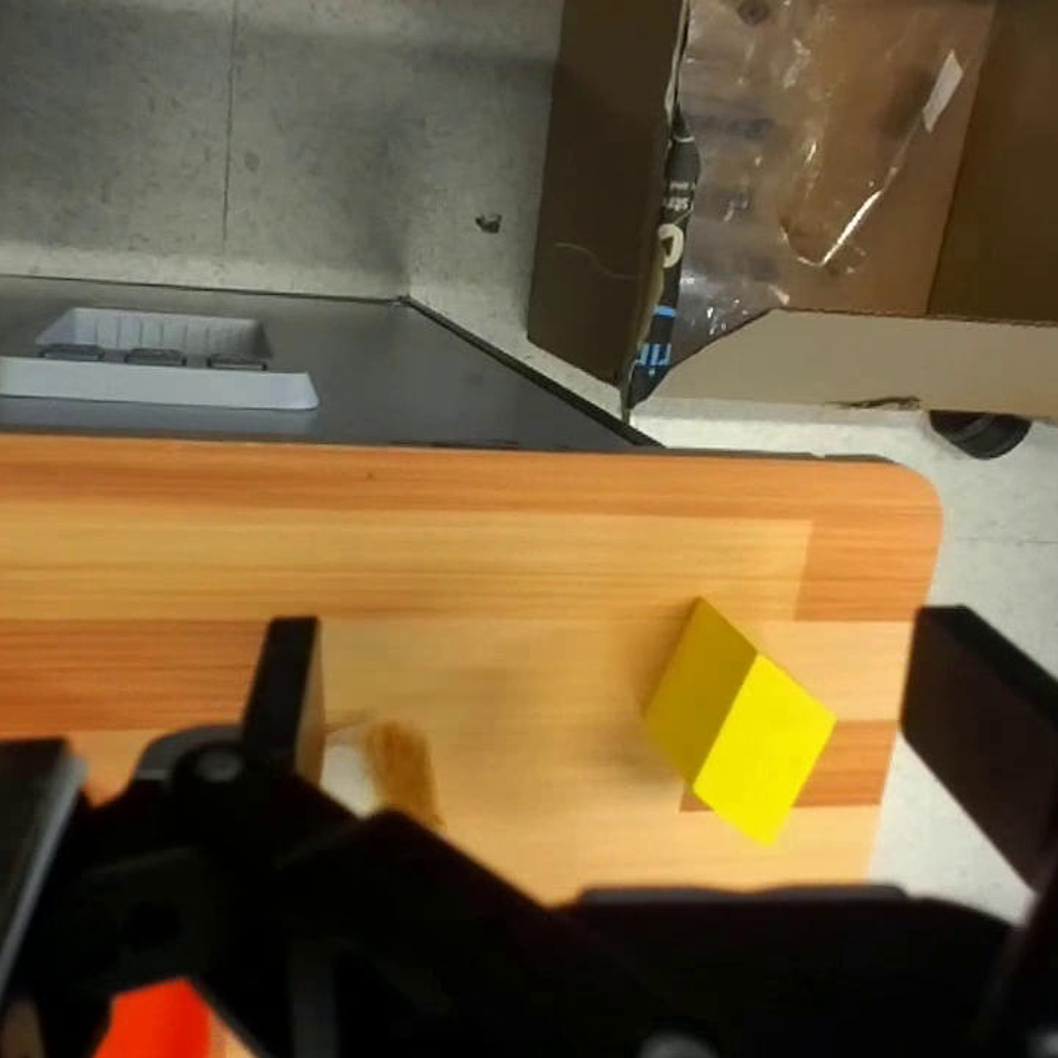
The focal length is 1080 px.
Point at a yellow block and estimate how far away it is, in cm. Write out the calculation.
Pixel: (741, 725)
Edge pixels: (680, 779), (782, 668)
Size in pixels = sqrt((782 - 680)**2 + (779 - 668)**2) = 151 px
Real size ~ 3.7 cm
Depth = focal length * real size / size in pixels = 1080 * 3.7 / 151 = 26.5 cm
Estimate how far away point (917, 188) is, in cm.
85.3
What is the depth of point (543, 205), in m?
0.818
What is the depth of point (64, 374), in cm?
38.2
